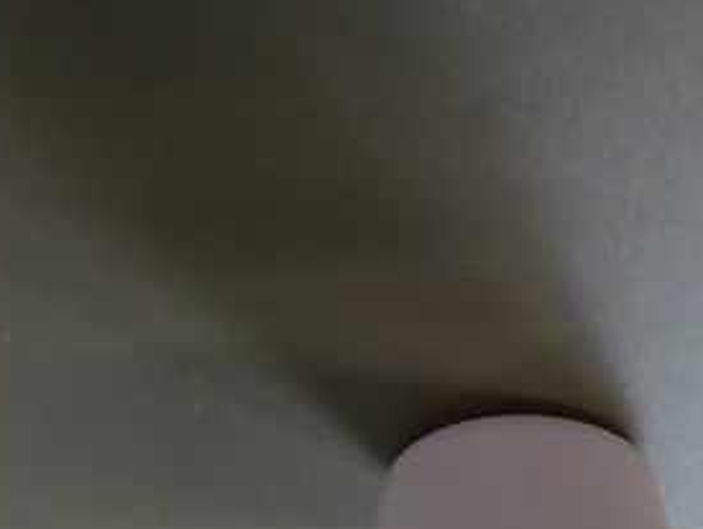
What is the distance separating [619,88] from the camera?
0.527ft

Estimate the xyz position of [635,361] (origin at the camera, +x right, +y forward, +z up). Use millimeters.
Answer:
(52, 213, -18)

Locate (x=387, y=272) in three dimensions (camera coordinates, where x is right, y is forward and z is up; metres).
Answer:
(0.006, 0.199, -0.001)

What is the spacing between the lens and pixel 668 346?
20.8cm

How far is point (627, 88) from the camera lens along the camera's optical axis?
16.1cm

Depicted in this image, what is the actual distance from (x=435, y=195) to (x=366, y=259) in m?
0.020

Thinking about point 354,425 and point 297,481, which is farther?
point 297,481

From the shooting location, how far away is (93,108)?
0.174 metres

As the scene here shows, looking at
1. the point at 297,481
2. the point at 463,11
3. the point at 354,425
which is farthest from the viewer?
the point at 297,481

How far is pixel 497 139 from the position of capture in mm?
171

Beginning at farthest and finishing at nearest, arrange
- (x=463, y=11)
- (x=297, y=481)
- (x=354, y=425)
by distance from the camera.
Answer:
(x=297, y=481) → (x=354, y=425) → (x=463, y=11)

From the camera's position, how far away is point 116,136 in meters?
0.179

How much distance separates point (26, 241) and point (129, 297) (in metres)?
0.021

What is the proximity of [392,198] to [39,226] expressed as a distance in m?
0.059

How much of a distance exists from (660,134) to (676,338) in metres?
0.052

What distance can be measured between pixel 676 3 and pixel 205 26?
6.1 cm

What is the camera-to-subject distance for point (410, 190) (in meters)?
0.182

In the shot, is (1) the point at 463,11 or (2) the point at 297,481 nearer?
(1) the point at 463,11

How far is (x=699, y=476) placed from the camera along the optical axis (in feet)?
0.801

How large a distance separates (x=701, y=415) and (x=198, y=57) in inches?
4.82

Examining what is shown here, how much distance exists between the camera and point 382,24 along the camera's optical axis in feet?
0.513

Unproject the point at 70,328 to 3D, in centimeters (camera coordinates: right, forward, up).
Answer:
(-5.2, 22.2, -1.2)

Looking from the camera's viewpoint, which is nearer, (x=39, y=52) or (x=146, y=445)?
(x=39, y=52)
